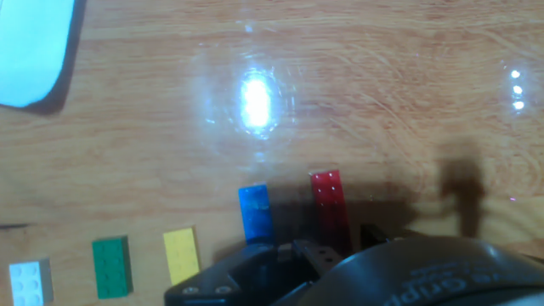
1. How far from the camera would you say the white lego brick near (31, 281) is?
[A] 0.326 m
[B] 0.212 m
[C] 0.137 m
[B] 0.212 m
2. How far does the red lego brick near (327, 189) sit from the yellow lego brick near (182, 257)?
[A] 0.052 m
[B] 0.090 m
[B] 0.090 m
